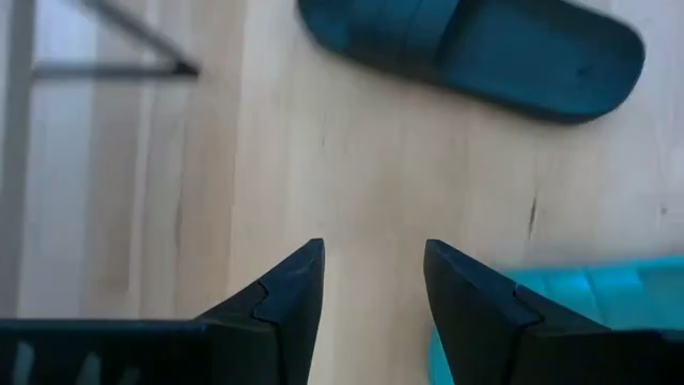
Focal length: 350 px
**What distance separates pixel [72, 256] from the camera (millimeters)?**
around 312 mm

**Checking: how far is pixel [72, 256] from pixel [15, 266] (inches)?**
around 2.4 in

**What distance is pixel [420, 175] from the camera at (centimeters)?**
around 26.9 cm

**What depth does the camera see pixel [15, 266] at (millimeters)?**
around 320 mm

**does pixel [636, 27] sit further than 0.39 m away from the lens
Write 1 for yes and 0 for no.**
0

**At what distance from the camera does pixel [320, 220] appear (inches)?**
around 11.0 in

